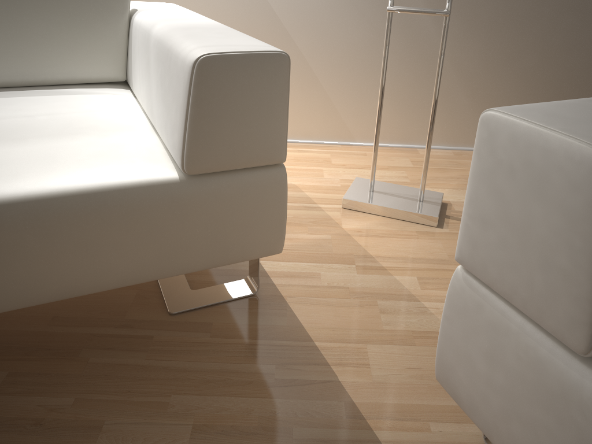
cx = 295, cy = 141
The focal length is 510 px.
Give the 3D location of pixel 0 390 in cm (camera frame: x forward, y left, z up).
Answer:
(87, 51, -43)

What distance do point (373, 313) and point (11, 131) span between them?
0.81m

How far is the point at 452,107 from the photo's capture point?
2063 millimetres

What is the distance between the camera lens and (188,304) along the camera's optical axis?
43.1 inches

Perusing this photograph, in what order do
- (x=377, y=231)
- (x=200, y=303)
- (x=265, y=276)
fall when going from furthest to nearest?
(x=377, y=231) > (x=265, y=276) > (x=200, y=303)

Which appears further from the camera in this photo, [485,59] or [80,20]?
[485,59]

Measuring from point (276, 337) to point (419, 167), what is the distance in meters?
1.07

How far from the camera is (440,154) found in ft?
6.75

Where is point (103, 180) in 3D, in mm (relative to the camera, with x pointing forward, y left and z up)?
(792, 302, -62)

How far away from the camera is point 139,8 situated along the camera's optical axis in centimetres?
135

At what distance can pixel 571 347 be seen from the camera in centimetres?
48

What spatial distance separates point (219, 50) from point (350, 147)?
1.35 metres

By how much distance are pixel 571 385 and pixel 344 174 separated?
1338 mm

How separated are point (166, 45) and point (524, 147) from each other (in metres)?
0.66

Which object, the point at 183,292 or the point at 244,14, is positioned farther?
the point at 244,14

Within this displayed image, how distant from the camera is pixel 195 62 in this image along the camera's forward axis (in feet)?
2.54

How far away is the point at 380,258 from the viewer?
1.31 m

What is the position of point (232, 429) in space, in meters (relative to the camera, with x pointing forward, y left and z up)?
(0.82, 0.10, -0.47)

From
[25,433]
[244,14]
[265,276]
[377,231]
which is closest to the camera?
[25,433]

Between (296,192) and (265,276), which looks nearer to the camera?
(265,276)

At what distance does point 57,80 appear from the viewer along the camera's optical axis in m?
1.25

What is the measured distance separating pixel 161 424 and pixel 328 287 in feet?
1.59

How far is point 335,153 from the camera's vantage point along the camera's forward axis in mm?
2013
